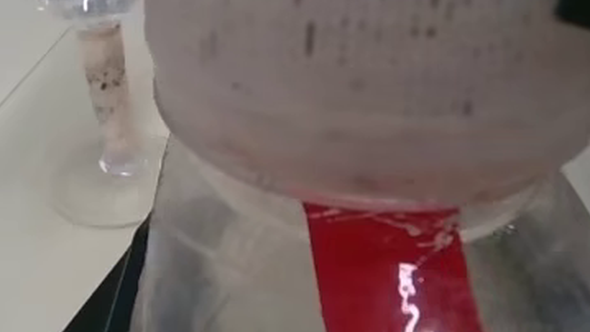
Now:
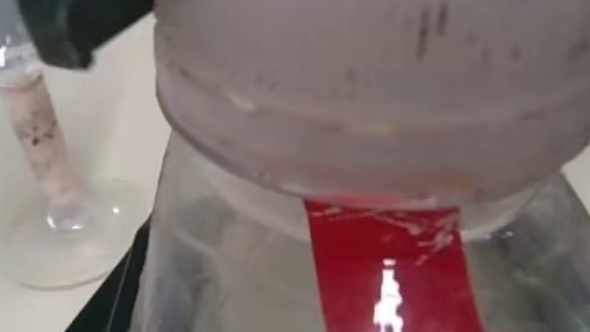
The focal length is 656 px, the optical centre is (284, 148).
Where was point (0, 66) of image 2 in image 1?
[84, 10]
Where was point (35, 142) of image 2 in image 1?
[103, 86]
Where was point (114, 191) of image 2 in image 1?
[162, 147]
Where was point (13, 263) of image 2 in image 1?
[64, 200]
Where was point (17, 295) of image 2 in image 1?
[65, 228]
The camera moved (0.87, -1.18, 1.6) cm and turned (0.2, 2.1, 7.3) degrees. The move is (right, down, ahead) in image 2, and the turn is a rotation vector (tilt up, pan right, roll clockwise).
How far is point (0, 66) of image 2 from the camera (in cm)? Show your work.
In image 1: (84, 10)
Lens distortion: small
With the camera's turn undone = (84, 10) rotated by (-0.2, -2.1, -7.3) degrees = (42, 39)
Disparity in x = 42 - 0 = 42 px
Pixels from centre = 42 - 284 = -242 px
Depth = (focal length × move right - pixels from centre × move ahead) / disparity = (656 × 0.87 - (-242) × 1.6) / 42 = (570.72 - (-387.2)) / 42 = 957.92 / 42 = 22.8 cm
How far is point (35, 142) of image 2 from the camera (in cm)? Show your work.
In image 1: (103, 86)
Lens distortion: small
With the camera's turn undone = (103, 86) rotated by (-0.2, -2.1, -7.3) degrees = (71, 113)
Disparity in x = 71 - 35 = 36 px
Pixels from centre = 71 - 284 = -213 px
Depth = (focal length × move right - pixels from centre × move ahead) / disparity = (656 × 0.87 - (-213) × 1.6) / 36 = (570.72 - (-340.8)) / 36 = 911.52 / 36 = 25.3 cm
